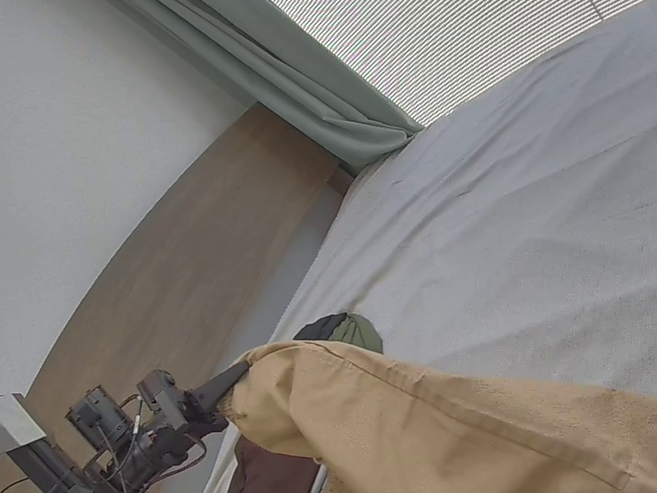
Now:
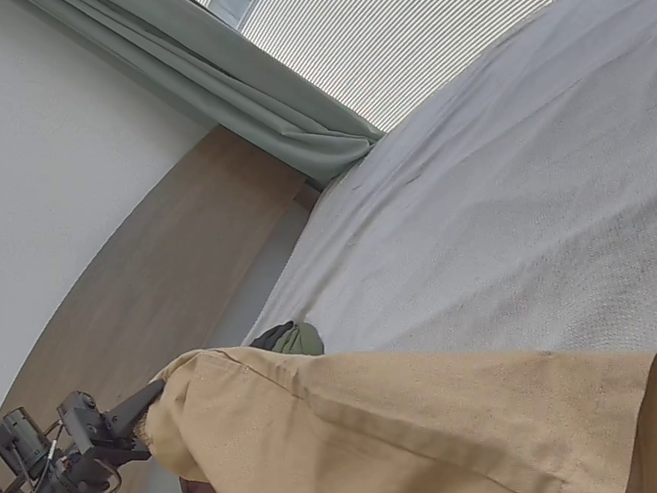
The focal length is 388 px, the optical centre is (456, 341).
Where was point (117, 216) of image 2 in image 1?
[157, 189]
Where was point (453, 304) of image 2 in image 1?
[520, 329]
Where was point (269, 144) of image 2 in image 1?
[308, 127]
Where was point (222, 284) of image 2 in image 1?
[258, 262]
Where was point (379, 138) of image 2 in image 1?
[417, 131]
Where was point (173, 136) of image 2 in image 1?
[212, 111]
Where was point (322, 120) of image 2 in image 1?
[361, 107]
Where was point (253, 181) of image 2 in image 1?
[289, 161]
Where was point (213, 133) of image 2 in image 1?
[252, 110]
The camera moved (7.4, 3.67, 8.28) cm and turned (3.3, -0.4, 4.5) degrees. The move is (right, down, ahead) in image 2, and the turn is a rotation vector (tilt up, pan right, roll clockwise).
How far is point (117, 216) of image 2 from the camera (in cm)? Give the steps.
Same point in image 1: (157, 189)
Lens distortion: too large to triangulate
Depth by eye ≈ 88.1 cm
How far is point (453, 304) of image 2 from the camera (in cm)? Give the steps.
Same point in image 1: (520, 329)
Lens distortion: small
Corrected for the turn = (520, 329) rotated by (-3.3, 0.4, -4.5) degrees = (522, 346)
Parallax in x = 522 - 453 = 69 px
Pixels from centre = 522 - 456 = 66 px
Depth = (focal length · move right - pixels from centre · move ahead) / parallax = (388 · 7.4 - 66 · 8.28) / 69 = (2871.2 - 546.48) / 69 = 2324.72 / 69 = 33.7 cm
